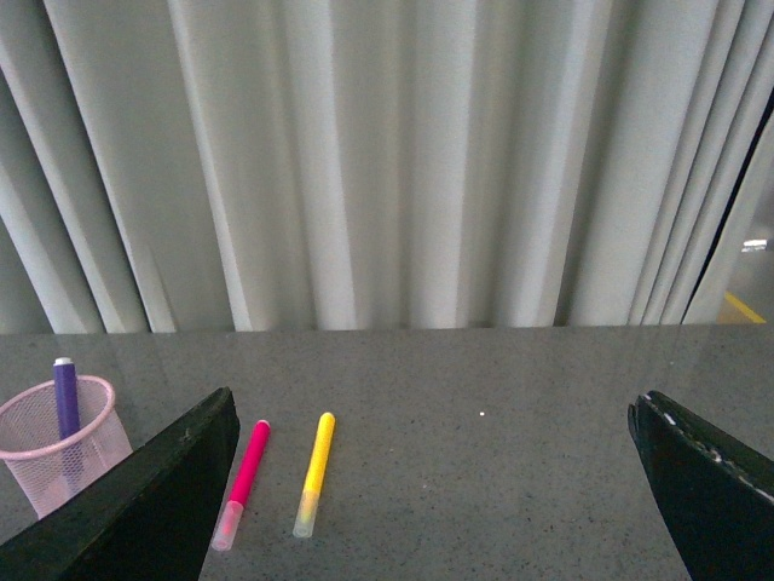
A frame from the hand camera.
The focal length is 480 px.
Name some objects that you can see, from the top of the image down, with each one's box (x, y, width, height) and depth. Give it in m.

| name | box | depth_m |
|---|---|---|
| white curtain | [0, 0, 774, 333] | 0.592 |
| purple marker | [53, 357, 27, 82] | 0.402 |
| pink mesh cup | [0, 375, 132, 144] | 0.351 |
| yellow marker | [293, 413, 42, 124] | 0.396 |
| pink marker | [212, 420, 59, 131] | 0.386 |

